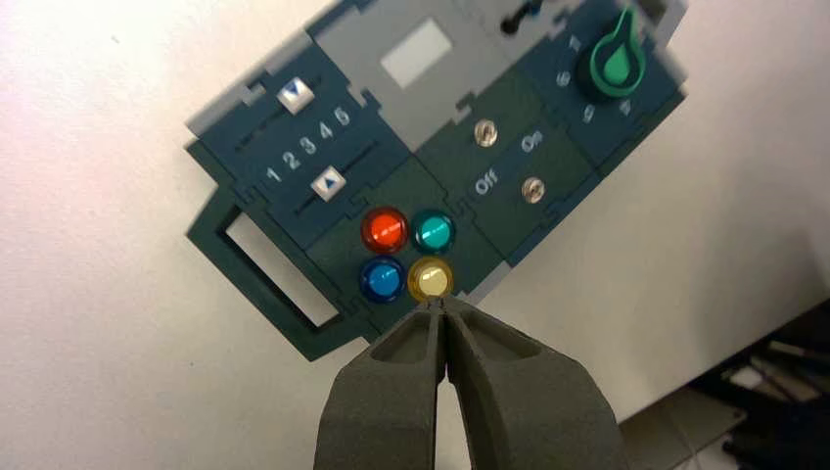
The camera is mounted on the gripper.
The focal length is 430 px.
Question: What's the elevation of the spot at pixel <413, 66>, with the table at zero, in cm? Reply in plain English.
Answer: Relative to the table, the height of the spot at pixel <413, 66> is 9 centimetres.

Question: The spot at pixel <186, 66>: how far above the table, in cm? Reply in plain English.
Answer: Relative to the table, the height of the spot at pixel <186, 66> is 0 centimetres.

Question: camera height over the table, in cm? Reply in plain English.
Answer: The lens's height over the table is 38 centimetres.

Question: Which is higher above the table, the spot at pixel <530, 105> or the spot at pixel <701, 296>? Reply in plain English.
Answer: Of the spot at pixel <530, 105> and the spot at pixel <701, 296>, the spot at pixel <530, 105> is higher.

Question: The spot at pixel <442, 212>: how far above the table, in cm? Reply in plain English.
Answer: Relative to the table, the height of the spot at pixel <442, 212> is 9 centimetres.

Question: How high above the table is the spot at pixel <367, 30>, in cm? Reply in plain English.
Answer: The spot at pixel <367, 30> is 9 centimetres above the table.

